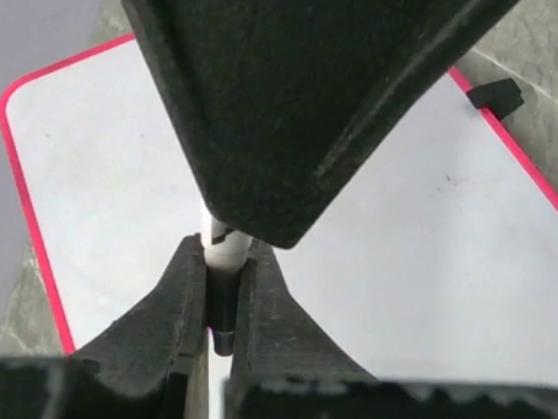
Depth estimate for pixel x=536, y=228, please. 345 mm
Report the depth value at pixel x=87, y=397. 40 mm
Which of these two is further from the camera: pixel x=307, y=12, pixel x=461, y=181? pixel x=461, y=181
